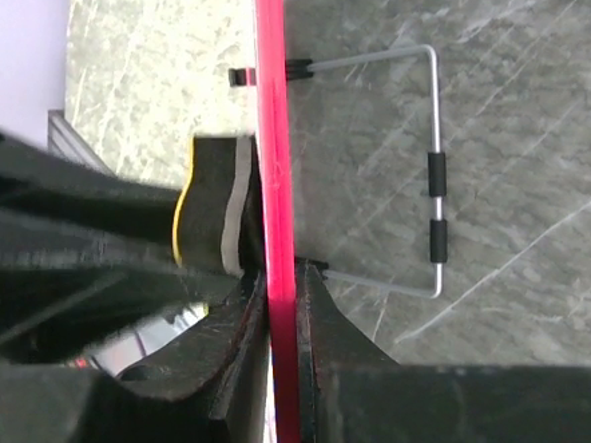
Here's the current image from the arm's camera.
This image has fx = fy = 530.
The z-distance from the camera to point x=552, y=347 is 28.0 cm.
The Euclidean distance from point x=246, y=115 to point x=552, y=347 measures 28.6 cm.
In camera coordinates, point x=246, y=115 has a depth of 43.9 cm.
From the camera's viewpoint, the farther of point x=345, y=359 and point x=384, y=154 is point x=384, y=154.
